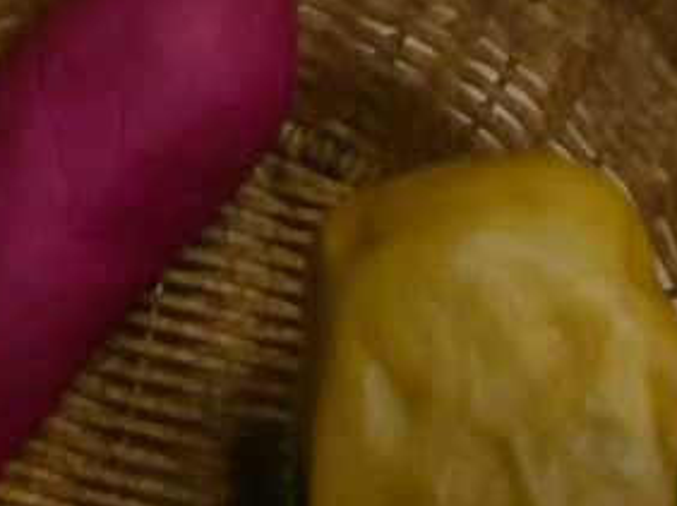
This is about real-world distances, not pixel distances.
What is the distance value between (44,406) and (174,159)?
0.162 ft

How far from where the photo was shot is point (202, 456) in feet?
0.857

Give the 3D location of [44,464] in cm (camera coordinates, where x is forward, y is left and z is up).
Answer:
(26.0, 5.3, -3.8)

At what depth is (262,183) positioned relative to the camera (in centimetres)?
27.4

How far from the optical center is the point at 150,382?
10.43 inches

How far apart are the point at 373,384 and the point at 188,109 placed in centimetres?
8.7

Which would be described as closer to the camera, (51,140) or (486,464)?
(486,464)

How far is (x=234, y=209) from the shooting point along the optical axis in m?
0.273

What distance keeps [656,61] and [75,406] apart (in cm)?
11.8

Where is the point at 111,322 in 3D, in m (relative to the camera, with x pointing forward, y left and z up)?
(0.253, 0.040, -0.012)

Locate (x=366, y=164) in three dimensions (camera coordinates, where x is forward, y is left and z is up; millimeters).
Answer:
(272, -5, 17)

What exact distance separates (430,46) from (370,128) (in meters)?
0.022

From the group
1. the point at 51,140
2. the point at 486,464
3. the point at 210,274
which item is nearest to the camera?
the point at 486,464

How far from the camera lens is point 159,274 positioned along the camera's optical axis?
0.256 meters

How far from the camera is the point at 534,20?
240 millimetres

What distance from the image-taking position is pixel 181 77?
23.7 centimetres

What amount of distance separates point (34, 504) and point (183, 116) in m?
0.077

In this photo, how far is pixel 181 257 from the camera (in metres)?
0.269

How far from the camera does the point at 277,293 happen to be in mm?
269

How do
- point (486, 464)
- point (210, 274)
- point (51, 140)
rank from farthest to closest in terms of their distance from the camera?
1. point (210, 274)
2. point (51, 140)
3. point (486, 464)

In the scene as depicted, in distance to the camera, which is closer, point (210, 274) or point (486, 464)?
point (486, 464)
